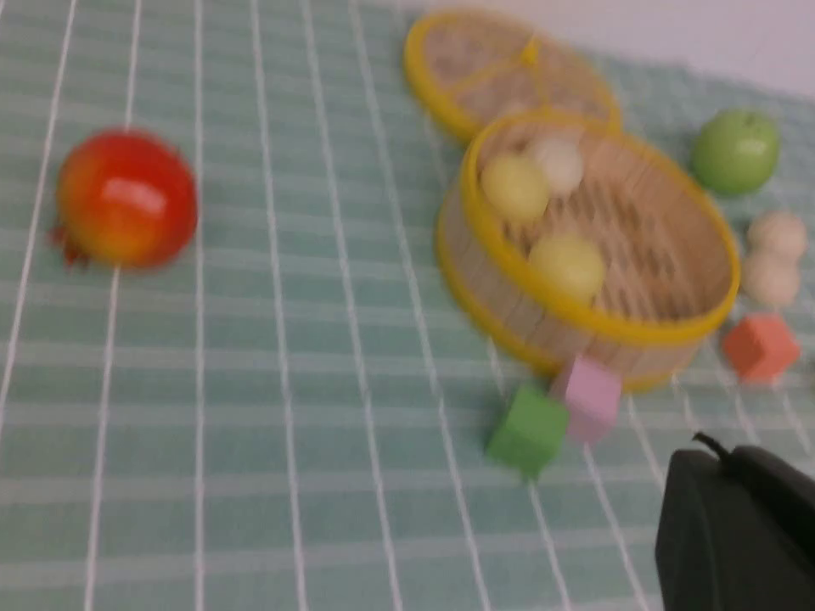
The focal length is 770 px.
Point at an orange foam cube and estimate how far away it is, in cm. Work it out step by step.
Location: (761, 349)
Edges: (732, 367), (788, 327)
Apparent span = sqrt((788 - 732)^2 + (367 - 327)^2) = 69 px
True span: about 5.1 cm
Depth = focal length * true span / apparent span = 770 * 5.1 / 69 = 56.9 cm
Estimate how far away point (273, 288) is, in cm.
49.0
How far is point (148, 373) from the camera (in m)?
0.421
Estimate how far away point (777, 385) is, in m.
0.592
